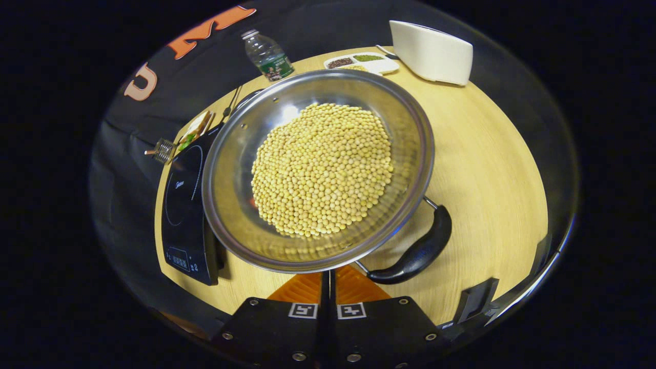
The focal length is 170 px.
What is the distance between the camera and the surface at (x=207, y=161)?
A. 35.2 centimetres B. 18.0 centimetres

B. 18.0 centimetres

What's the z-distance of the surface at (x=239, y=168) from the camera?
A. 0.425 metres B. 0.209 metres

B. 0.209 metres

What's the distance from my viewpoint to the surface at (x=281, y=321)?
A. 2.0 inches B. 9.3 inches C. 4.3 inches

A. 2.0 inches

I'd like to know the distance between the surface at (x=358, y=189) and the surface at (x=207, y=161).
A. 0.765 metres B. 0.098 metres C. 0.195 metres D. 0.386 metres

C. 0.195 metres

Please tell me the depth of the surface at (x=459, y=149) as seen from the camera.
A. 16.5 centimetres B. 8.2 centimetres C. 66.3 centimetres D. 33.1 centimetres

A. 16.5 centimetres

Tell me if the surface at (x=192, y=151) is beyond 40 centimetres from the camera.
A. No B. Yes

A. No

